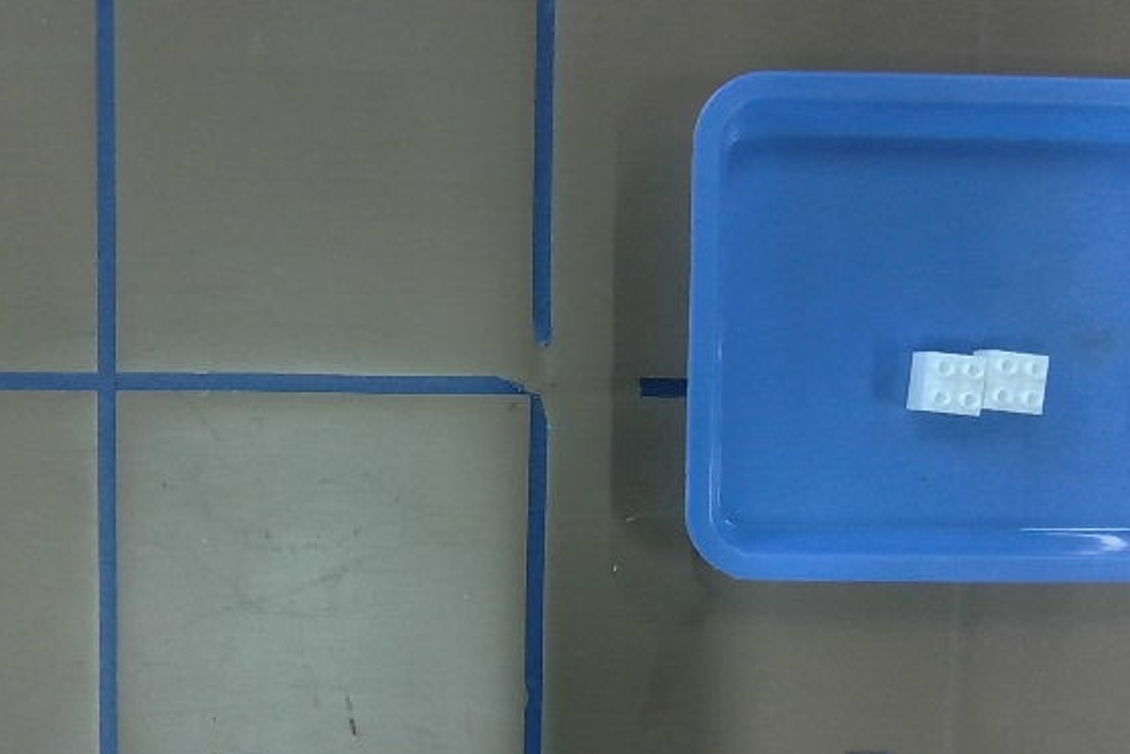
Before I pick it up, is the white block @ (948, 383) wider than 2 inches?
no
